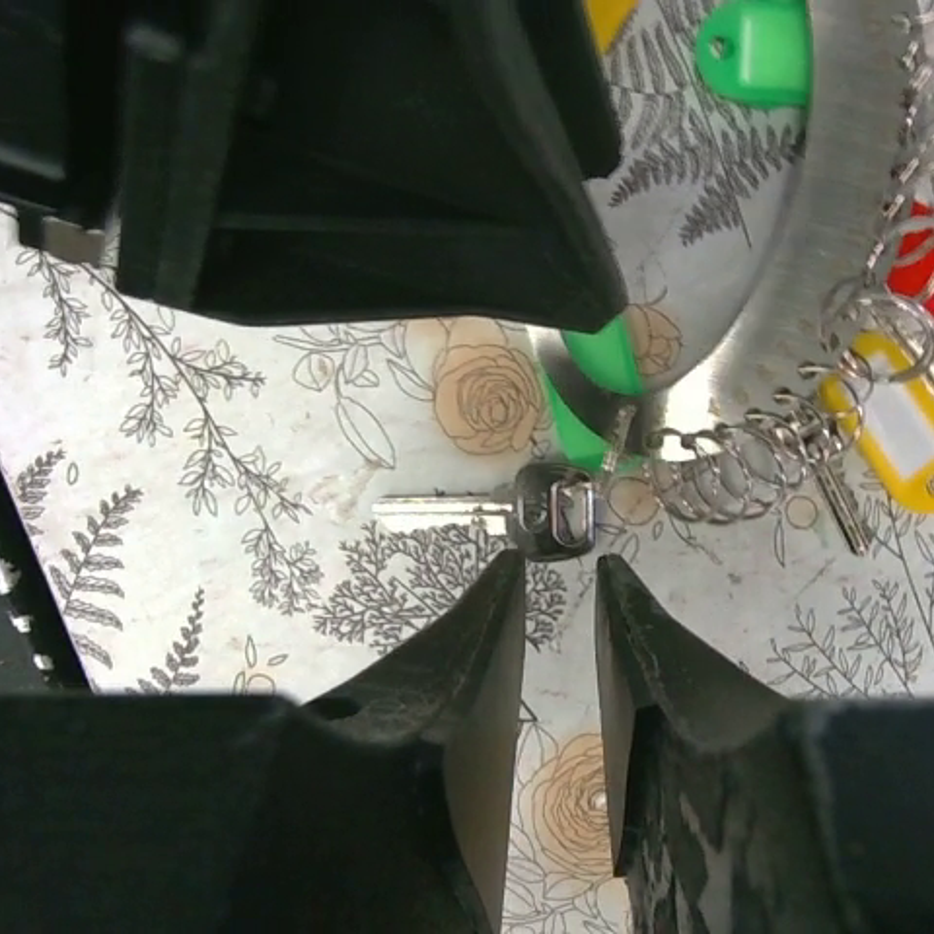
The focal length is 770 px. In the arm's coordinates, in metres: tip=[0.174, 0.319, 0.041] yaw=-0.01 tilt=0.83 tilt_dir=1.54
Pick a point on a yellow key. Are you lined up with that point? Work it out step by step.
Yellow key: at (913, 446)
Where the gripper would land if lowered straight down: (558, 549)
Gap right in the image ≈ 0.087 m
Gap up in the image ≈ 0.024 m
Image right, in the arm's axes = (cos(yaw), sin(yaw)) = (cos(-0.01), sin(-0.01)) = (1.000, -0.010)
Image up, in the arm's axes = (-sin(yaw), cos(yaw)) = (0.010, 1.000)
Move = gap right * image right + gap up * image up = 0.087 * (1.000, -0.010) + 0.024 * (0.010, 1.000) = (0.087, 0.023) m
New position = tip + move = (0.174, 0.319) + (0.087, 0.023) = (0.261, 0.342) m
Distance to move = sqrt(0.087^2 + 0.023^2) = 0.090 m
Lined up (within 0.02 m)? 0.090 >= 0.02, so no
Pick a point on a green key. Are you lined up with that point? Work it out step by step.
Green key: at (754, 43)
Where the gripper would land if lowered straight down: (558, 549)
Gap right in the image ≈ 0.045 m
Gap up in the image ≈ 0.115 m
Image right, in the arm's axes = (cos(yaw), sin(yaw)) = (cos(-0.01), sin(-0.01)) = (1.000, -0.010)
Image up, in the arm's axes = (-sin(yaw), cos(yaw)) = (0.010, 1.000)
Move = gap right * image right + gap up * image up = 0.045 * (1.000, -0.010) + 0.115 * (0.010, 1.000) = (0.046, 0.115) m
New position = tip + move = (0.174, 0.319) + (0.046, 0.115) = (0.220, 0.434) m
Distance to move = sqrt(0.046^2 + 0.115^2) = 0.124 m
Lined up (within 0.02 m)? 0.124 >= 0.02, so no
